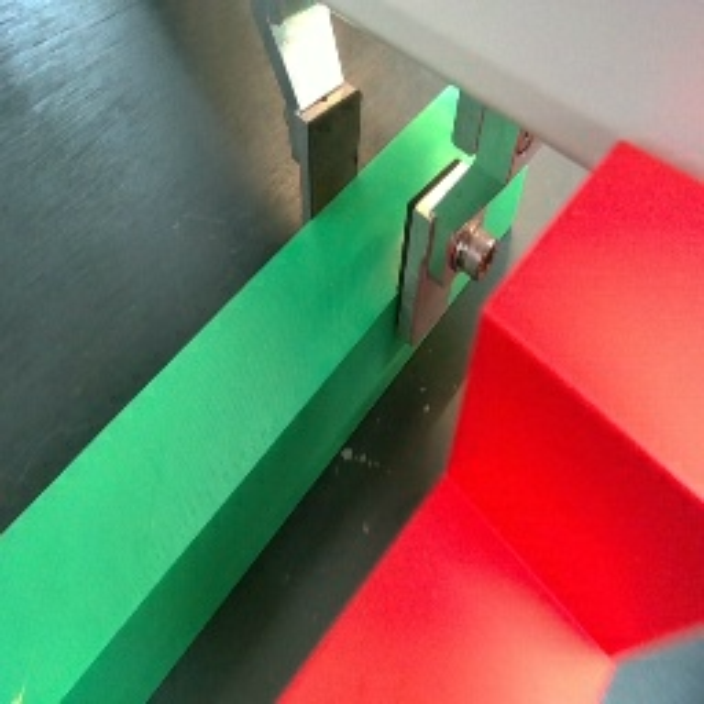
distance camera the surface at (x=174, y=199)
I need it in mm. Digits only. 156
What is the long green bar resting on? The green bar is on a dark grey surface.
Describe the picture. A close-up shows metal gripper fingers around one end of a long green bar on a dark surface, with a bright red angular part in the foreground.
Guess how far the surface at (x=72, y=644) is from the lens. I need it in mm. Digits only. 94
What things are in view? A long green bar, metal gripper fingers with a bolt, a red angular part, a pale grey part and a dark surface are in view.
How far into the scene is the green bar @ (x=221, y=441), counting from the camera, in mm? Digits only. 114
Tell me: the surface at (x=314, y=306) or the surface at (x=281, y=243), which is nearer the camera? surface at (x=314, y=306)
